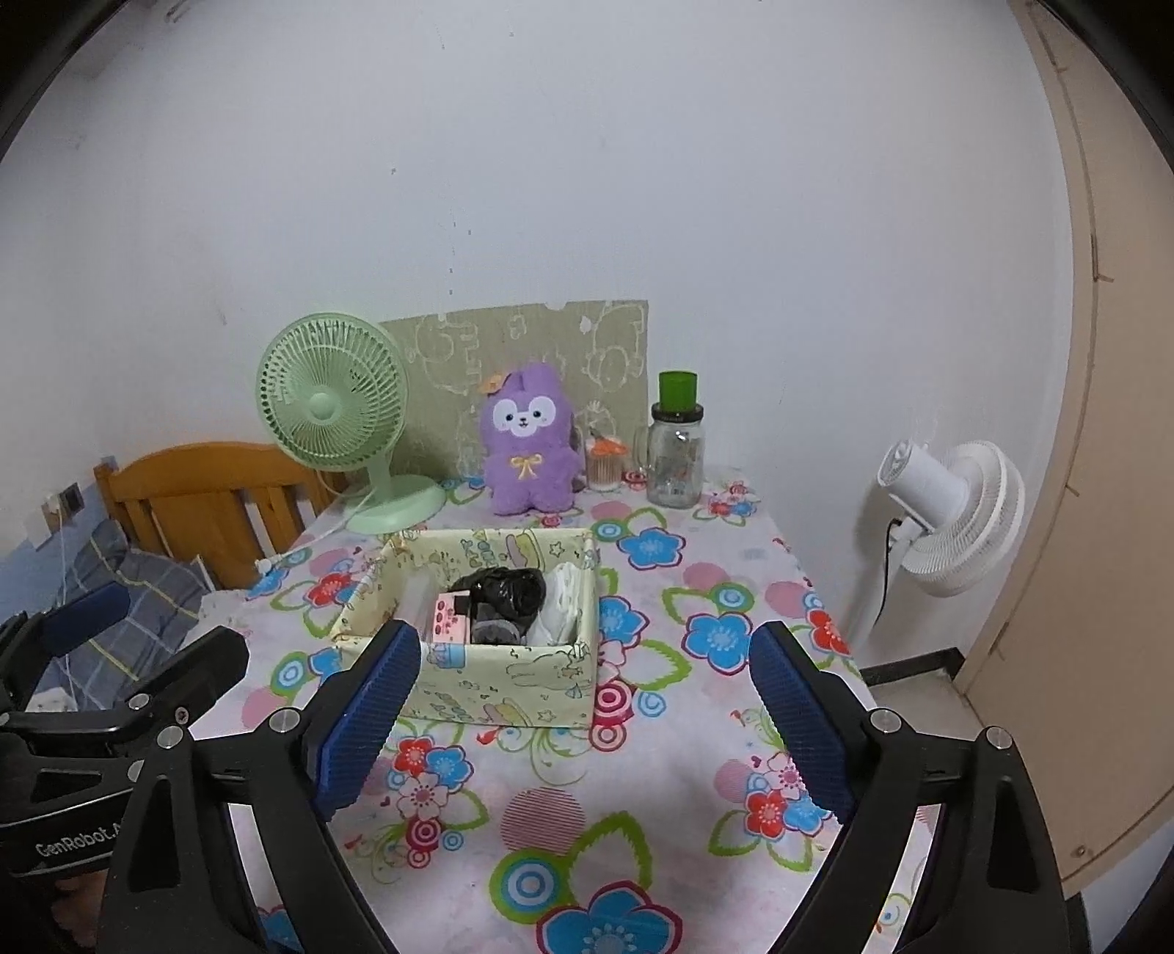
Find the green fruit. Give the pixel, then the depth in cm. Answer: The camera can't see the green fruit from here.
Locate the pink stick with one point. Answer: I can't spot any pink stick.
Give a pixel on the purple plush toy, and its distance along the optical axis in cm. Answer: <523, 443>, 61.8 cm
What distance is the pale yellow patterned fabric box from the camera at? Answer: around 30.1 cm
